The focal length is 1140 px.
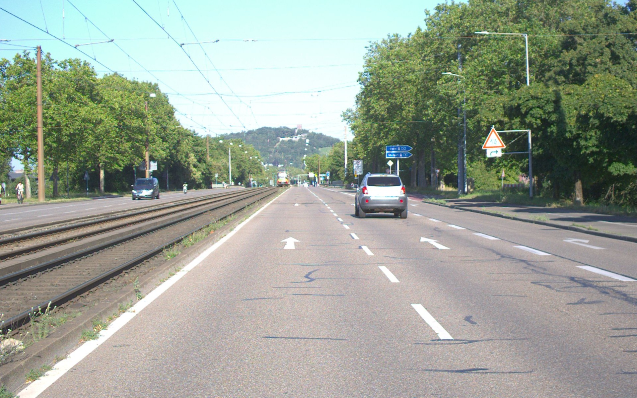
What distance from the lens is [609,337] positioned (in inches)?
432

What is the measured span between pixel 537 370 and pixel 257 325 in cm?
361

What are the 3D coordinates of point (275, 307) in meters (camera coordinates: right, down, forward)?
(-0.48, 1.31, 13.39)

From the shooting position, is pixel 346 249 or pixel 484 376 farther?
pixel 346 249

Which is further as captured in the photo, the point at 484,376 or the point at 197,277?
the point at 197,277

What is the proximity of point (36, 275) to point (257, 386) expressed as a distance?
11224 mm

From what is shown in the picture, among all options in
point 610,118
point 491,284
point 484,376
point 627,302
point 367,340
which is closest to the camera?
point 484,376

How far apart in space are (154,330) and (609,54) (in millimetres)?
55579

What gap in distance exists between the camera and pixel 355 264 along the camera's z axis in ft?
65.3

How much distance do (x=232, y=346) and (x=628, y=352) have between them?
3.55 meters

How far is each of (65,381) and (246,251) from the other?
14.9 metres

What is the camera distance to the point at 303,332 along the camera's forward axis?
11253mm

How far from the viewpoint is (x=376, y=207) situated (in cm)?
4200

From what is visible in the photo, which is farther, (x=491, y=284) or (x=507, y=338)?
(x=491, y=284)

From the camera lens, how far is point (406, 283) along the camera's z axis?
16.3 m

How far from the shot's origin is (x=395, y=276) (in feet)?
57.7

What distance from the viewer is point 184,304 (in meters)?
13.6

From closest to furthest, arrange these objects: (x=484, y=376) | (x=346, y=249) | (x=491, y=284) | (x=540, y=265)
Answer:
1. (x=484, y=376)
2. (x=491, y=284)
3. (x=540, y=265)
4. (x=346, y=249)

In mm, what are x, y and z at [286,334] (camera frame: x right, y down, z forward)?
(-296, 1364, 11206)

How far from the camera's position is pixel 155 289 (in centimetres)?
1518

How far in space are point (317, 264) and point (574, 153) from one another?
30709mm

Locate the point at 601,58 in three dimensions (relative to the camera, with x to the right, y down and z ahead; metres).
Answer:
(15.68, -7.45, 62.59)

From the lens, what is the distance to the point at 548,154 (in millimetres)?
57055
